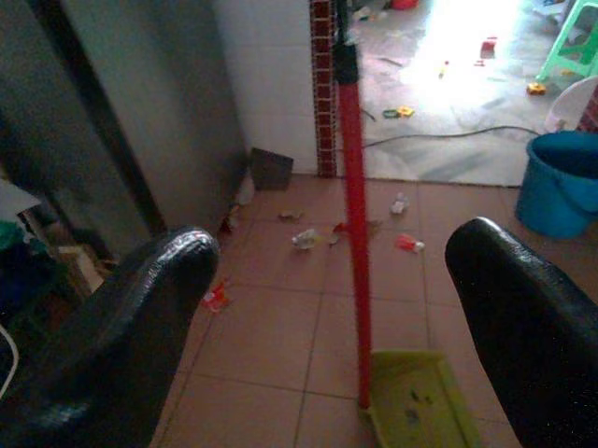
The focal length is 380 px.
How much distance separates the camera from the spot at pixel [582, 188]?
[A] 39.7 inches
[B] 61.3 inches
A
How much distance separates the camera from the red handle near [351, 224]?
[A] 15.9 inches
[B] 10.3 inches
A
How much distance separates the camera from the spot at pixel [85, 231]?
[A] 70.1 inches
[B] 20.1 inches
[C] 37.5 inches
C
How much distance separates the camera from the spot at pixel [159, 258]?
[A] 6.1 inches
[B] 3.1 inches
B
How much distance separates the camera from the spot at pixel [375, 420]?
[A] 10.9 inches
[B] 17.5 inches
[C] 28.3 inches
C
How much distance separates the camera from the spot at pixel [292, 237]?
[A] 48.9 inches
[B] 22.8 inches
A
